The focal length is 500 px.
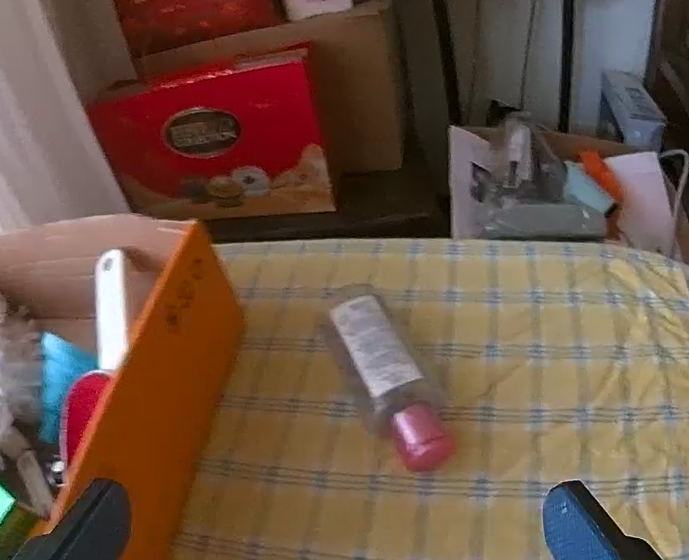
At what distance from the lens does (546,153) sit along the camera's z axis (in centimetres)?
66.1

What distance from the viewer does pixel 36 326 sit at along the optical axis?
0.38 metres

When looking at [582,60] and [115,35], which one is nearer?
[115,35]

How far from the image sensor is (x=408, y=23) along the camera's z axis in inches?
33.76

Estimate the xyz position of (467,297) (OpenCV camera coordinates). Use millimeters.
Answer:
(85, 11, 339)

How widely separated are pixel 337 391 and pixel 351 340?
0.04 meters

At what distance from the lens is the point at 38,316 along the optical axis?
39.3 centimetres

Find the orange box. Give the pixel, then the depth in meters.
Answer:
(155, 431), 0.232 meters

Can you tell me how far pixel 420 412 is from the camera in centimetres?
25.1

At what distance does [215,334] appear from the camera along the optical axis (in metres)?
0.30

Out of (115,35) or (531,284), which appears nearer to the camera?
(531,284)

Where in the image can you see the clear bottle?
[387, 369]

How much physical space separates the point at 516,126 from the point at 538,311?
0.46 metres

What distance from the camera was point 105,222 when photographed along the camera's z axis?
323 millimetres

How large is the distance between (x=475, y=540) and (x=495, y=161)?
56.3 centimetres

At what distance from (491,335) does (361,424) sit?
4.04 inches

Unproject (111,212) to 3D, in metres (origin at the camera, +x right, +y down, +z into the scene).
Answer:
(-0.313, -0.097, 0.621)

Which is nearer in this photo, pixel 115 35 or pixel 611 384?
pixel 611 384

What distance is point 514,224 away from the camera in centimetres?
57.2
